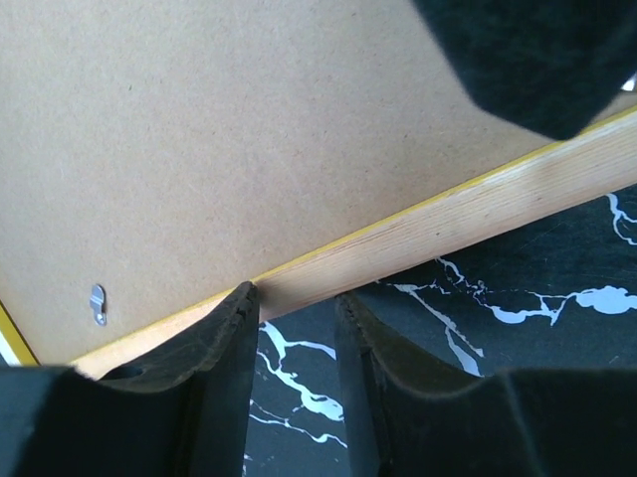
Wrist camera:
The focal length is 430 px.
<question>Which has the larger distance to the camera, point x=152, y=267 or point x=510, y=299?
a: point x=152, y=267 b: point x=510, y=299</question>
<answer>a</answer>
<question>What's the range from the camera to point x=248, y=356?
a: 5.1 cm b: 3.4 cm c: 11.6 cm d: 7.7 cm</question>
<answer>c</answer>
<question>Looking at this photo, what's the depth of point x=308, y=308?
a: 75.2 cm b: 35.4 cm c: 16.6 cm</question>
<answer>c</answer>
